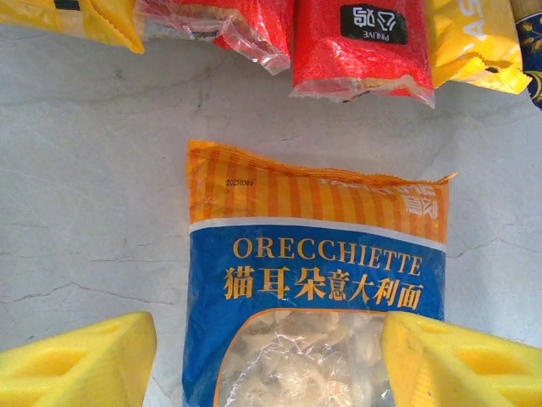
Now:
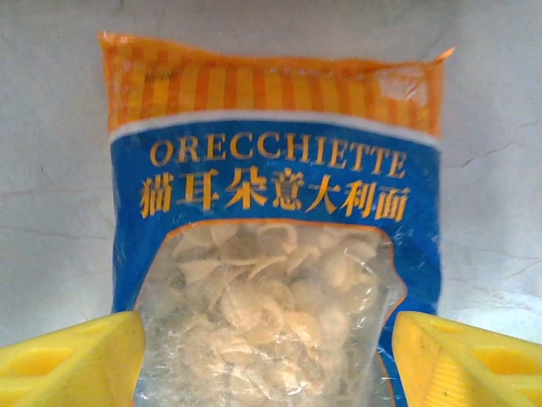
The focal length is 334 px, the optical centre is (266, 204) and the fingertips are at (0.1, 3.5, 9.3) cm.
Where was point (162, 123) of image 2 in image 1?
[242, 222]
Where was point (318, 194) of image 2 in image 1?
[357, 288]
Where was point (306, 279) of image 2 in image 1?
[343, 353]
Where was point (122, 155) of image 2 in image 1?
[207, 244]
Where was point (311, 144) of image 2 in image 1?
[356, 249]
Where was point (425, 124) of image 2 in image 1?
[436, 234]
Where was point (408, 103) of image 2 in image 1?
[425, 217]
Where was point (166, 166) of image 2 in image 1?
[247, 259]
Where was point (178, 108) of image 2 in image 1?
[255, 211]
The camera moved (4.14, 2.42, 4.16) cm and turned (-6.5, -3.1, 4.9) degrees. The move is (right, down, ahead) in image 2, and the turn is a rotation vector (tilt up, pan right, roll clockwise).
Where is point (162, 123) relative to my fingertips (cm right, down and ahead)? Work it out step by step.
Match in image 1: (242, 222)
Lens distortion: small
Corrected for the turn = (242, 222) rotated by (6.5, 3.1, -4.9) degrees = (260, 185)
Disparity in x = 260 - 162 = 98 px
Pixels from centre = 260 - 266 = -6 px
Depth = (focal length × move right - pixels from centre × move ahead) / disparity = (334 × 4.14 - (-6) × 4.16) / 98 = (1382.76 - (-24.96)) / 98 = 1407.72 / 98 = 14.4 cm
Right of the camera = (x - centre x) × depth / focal length = (162 - 266) × 14.4 / 334 = -4.5 cm
Down from the camera = (y - centre y) × depth / focal length = (123 - 204) × 14.4 / 334 = -3.5 cm
Offset = (right, down, depth) - fingertips = (-4.5, -3.5, 14.4) - (0.1, 3.5, 9.3) = (-4.6, -7.0, 5.1) cm
Between the fingers? no
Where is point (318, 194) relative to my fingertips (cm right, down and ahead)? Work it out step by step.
Match in image 1: (357, 288)
Lens distortion: small
Corrected for the turn = (357, 288) rotated by (6.5, 3.1, -4.9) degrees = (380, 241)
Disparity in x = 380 - 318 = 62 px
Pixels from centre = 380 - 266 = 114 px
Depth = (focal length × move right - pixels from centre × move ahead) / disparity = (334 × 4.14 - 114 × 4.16) / 62 = (1382.76 - 474.24) / 62 = 908.52 / 62 = 14.7 cm
Right of the camera = (x - centre x) × depth / focal length = (318 - 266) × 14.7 / 334 = 2.3 cm
Down from the camera = (y - centre y) × depth / focal length = (194 - 204) × 14.7 / 334 = -0.4 cm
Offset = (right, down, depth) - fingertips = (2.3, -0.4, 14.7) - (0.1, 3.5, 9.3) = (2.2, -3.9, 5.4) cm
Between the fingers? no
